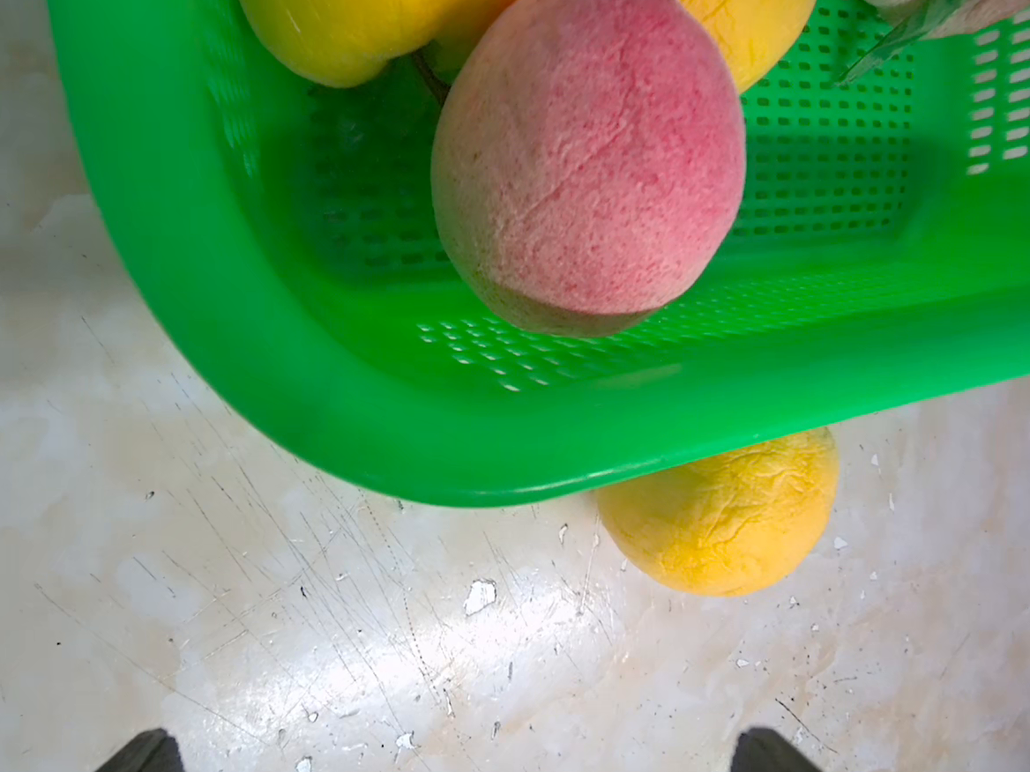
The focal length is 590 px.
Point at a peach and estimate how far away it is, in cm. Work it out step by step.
Position in the image: (586, 154)
Edges: (487, 33), (691, 284)
Size in the image = sqrt((691 - 487)**2 + (284 - 33)**2) = 323 px
Actual size ~ 6.5 cm
Distance from the camera = focal length * actual size / size in the image = 590 * 6.5 / 323 = 11.9 cm
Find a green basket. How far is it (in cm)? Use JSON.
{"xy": [998, 217], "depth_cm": 26.1}
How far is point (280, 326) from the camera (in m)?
0.087
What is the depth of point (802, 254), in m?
0.248
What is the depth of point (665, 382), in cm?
12.2
